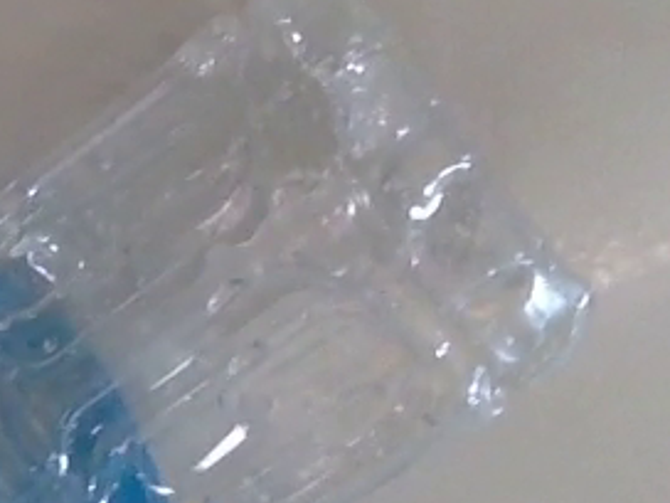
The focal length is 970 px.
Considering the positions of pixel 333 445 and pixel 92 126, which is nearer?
pixel 92 126

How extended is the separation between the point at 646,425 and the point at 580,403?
0.040ft

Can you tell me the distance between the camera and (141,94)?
153mm

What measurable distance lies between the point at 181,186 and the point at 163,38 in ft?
0.080

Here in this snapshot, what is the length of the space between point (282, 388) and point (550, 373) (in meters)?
0.046

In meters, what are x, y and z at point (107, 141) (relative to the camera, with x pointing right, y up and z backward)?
(-0.037, 0.018, -0.155)

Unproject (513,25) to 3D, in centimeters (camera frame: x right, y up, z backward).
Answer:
(2.7, 3.5, -15.2)

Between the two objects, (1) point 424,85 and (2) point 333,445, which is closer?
(1) point 424,85

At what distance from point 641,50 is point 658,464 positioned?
72 millimetres

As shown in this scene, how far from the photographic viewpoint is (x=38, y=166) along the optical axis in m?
0.156

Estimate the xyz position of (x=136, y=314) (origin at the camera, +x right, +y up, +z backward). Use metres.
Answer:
(-0.034, -0.011, -0.165)

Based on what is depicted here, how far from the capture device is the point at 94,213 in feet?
0.521

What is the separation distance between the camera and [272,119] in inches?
6.10

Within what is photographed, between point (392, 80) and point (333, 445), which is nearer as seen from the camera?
point (392, 80)

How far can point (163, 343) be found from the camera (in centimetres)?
16.7

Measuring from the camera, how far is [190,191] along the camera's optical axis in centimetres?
15.8

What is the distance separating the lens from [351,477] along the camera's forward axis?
177 mm

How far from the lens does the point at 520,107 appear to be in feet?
0.512

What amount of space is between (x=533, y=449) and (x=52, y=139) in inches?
3.87

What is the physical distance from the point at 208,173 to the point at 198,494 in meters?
0.060

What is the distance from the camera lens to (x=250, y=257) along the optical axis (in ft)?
0.533
